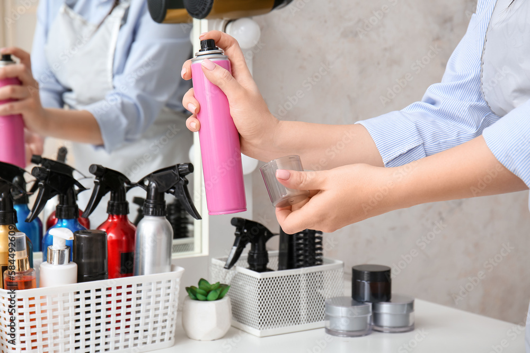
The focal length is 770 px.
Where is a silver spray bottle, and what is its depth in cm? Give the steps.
Pixel: (157, 219)
Edges: (145, 274), (175, 165)
Size in the image = √((175 − 145)² + (274 − 165)²) = 113 px
Real size ≈ 15.9 cm
Depth = focal length × real size ÷ size in the image = 770 × 15.9 ÷ 113 = 108.3 cm
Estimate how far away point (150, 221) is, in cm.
107.0
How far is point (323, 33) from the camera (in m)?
1.501
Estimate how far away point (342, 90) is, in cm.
155.0
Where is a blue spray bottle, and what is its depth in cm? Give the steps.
Pixel: (66, 200)
Edges: (55, 161), (70, 260)
Size in the image = √((70 − 55)² + (260 − 161)²) = 100 px
Real size ≈ 14.1 cm
Depth = focal length × real size ÷ size in the image = 770 × 14.1 ÷ 100 = 108.6 cm
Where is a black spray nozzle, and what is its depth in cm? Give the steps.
Pixel: (168, 186)
Edges: (143, 202), (192, 172)
Size in the image = √((192 − 143)² + (202 − 172)²) = 57 px
Real size ≈ 8.1 cm
Depth = focal length × real size ÷ size in the image = 770 × 8.1 ÷ 57 = 109.4 cm
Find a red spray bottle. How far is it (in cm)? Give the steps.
Pixel: (114, 219)
Edges: (104, 167), (125, 276)
Size in the image = √((125 − 104)² + (276 − 167)²) = 111 px
Real size ≈ 15.9 cm
Depth = focal length × real size ÷ size in the image = 770 × 15.9 ÷ 111 = 110.3 cm
